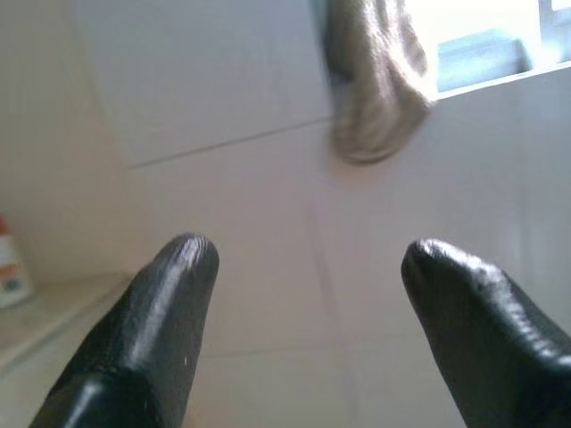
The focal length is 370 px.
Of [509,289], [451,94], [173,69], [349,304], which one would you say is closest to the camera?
[509,289]

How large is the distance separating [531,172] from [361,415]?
37.5 centimetres

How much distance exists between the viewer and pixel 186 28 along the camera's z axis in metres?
0.367

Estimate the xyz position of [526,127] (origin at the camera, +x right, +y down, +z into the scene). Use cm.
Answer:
(22.4, -8.1, 33.4)

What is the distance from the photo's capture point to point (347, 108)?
34.0 cm

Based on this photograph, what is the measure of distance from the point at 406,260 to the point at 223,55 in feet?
1.096

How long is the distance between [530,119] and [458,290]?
0.336 meters

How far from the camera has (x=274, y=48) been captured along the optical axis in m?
0.355

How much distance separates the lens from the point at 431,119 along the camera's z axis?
0.347 meters

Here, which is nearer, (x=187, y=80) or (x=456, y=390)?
(x=456, y=390)

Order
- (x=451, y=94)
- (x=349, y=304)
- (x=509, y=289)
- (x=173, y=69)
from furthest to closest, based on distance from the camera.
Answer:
(x=349, y=304) → (x=173, y=69) → (x=451, y=94) → (x=509, y=289)

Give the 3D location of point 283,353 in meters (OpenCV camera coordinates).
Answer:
(-0.005, 0.187, 0.485)

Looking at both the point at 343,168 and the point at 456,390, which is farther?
the point at 343,168

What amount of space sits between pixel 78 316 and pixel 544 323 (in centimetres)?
41.6

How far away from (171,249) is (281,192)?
32.1cm

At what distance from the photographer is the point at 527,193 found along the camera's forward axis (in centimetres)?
35.3

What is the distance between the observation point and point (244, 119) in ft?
1.263

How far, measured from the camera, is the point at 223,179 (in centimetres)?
41.3

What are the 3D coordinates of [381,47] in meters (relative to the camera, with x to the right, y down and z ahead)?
(0.085, -0.151, 0.325)

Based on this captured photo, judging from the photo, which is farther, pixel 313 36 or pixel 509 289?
pixel 313 36

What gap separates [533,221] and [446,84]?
177 millimetres

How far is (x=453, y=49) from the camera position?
1.326 ft

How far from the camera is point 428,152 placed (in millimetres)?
357
